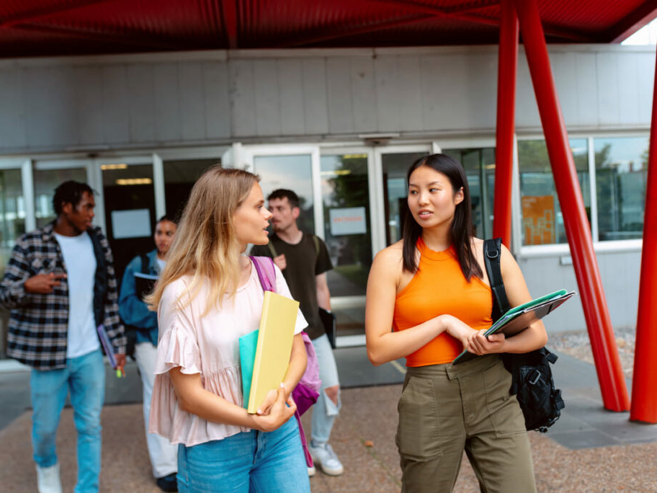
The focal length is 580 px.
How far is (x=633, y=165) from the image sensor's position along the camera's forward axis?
888 centimetres

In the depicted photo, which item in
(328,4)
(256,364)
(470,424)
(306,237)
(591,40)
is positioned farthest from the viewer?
(591,40)

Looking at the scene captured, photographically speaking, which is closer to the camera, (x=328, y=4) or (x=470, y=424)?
(x=470, y=424)

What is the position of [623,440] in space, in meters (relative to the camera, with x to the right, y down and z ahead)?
(2.19, 1.44, 4.27)

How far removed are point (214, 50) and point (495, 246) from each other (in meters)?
6.65

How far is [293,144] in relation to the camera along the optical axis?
8055mm

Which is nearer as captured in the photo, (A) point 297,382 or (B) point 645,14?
(A) point 297,382

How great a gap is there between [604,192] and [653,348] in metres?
4.93

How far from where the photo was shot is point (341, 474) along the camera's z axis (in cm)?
399

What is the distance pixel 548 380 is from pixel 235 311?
4.10 ft

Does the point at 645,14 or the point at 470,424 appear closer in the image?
the point at 470,424

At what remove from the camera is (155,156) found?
7911 millimetres

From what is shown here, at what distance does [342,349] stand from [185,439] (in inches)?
251

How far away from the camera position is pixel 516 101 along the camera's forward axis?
838 cm

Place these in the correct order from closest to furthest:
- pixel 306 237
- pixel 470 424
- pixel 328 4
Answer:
pixel 470 424, pixel 306 237, pixel 328 4

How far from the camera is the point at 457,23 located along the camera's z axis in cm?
803

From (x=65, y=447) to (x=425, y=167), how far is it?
4183 mm

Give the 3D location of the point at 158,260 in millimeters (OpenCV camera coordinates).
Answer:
(-1198, 99, 4100)

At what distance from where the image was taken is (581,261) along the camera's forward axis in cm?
520

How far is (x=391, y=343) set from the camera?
2102 millimetres

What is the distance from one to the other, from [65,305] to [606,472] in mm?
3582

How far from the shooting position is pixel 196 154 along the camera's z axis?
7.97 m

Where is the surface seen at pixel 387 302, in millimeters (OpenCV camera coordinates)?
(222, 209, 2167)
